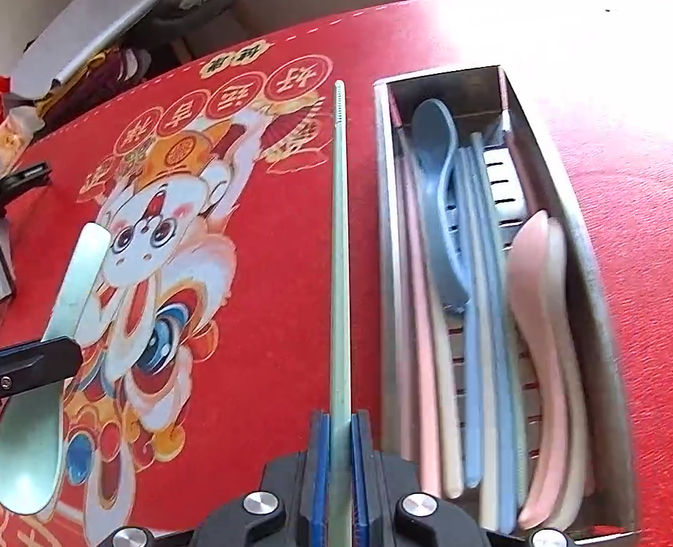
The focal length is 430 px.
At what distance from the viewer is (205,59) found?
1.695 ft

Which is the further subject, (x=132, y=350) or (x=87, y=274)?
(x=132, y=350)

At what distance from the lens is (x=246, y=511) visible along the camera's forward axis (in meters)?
0.074

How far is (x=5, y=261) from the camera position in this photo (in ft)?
1.289

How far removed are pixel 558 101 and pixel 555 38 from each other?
10.6 centimetres

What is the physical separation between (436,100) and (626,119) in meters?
0.145

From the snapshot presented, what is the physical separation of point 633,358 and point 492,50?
0.944 ft

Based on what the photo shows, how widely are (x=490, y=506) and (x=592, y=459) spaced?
51mm

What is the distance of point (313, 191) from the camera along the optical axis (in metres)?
0.297

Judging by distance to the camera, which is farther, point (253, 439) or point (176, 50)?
point (176, 50)

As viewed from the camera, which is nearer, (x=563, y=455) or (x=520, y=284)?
(x=563, y=455)

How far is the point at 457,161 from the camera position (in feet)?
0.868

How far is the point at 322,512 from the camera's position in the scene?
77 millimetres

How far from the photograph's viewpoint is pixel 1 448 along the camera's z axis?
5.25 inches

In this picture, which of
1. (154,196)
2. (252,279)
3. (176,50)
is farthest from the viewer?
(176,50)

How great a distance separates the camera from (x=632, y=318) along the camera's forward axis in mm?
178

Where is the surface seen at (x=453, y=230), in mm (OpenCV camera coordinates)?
(67, -25, 240)

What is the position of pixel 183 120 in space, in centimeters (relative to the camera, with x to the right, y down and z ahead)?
(-16.9, -17.4, 43.3)

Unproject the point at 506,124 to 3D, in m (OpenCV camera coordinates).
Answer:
(0.119, -0.107, 0.271)

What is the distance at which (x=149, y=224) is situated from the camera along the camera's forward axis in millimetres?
351

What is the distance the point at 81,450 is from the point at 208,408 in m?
0.122

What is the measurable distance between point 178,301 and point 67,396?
128 mm

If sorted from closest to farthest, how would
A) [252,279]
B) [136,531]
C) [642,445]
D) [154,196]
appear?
[136,531]
[642,445]
[252,279]
[154,196]
